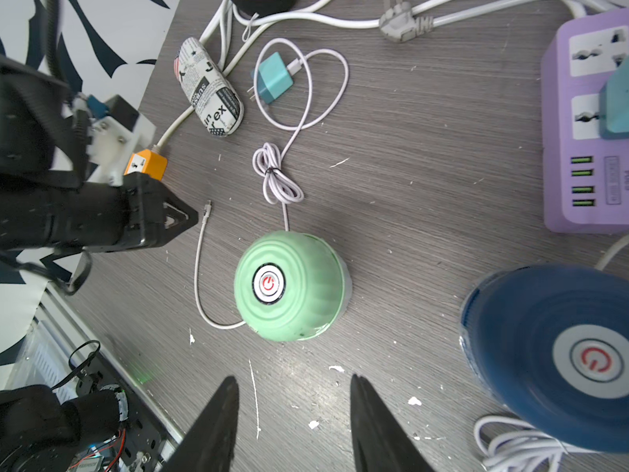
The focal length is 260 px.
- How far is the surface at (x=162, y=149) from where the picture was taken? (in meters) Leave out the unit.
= 0.442
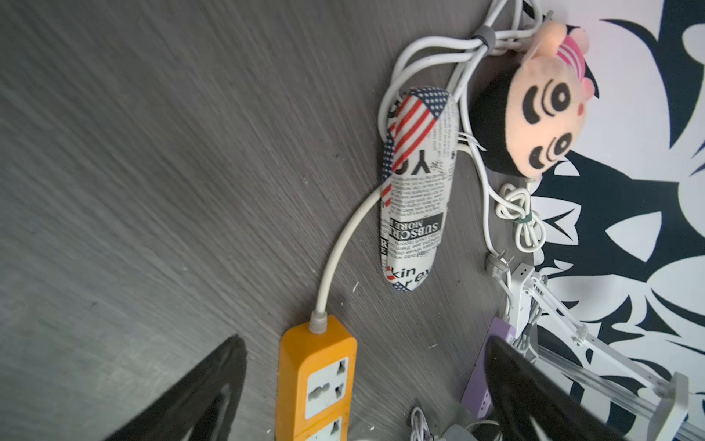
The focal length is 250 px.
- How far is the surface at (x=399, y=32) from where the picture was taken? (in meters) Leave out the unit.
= 0.187
